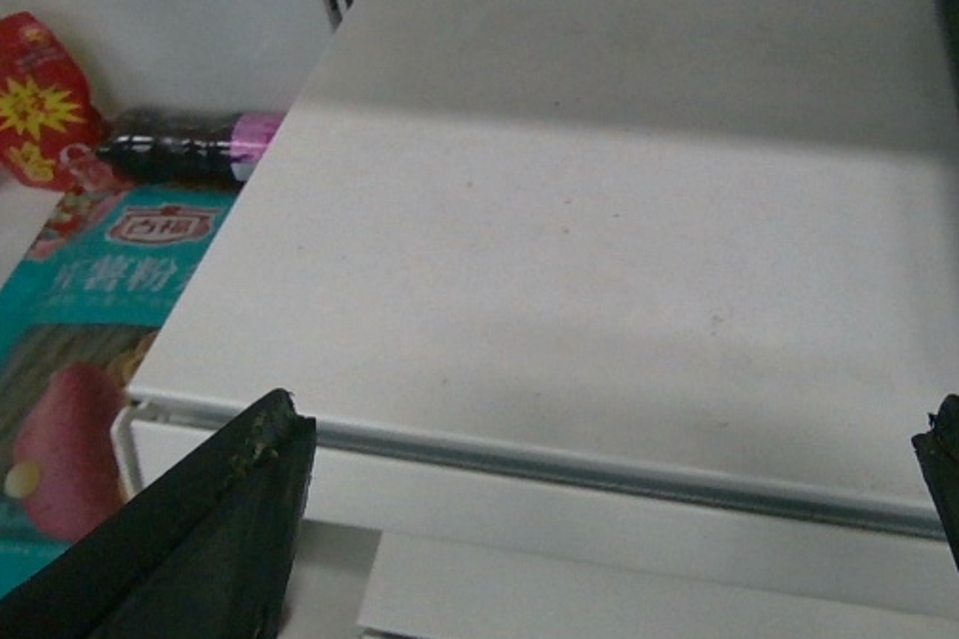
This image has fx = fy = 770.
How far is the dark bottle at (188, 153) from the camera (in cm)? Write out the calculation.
Actual size ≈ 5.1 cm
Endpoints: (188, 178), (190, 115)
Size in pixels = √((190 - 188)² + (178 - 115)²) = 63 px
Depth = focal length · actual size / size in pixels = 770 · 5.1 / 63 = 62.3 cm
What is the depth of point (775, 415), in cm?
22.6
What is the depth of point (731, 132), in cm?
30.4
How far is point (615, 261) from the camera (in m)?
0.264
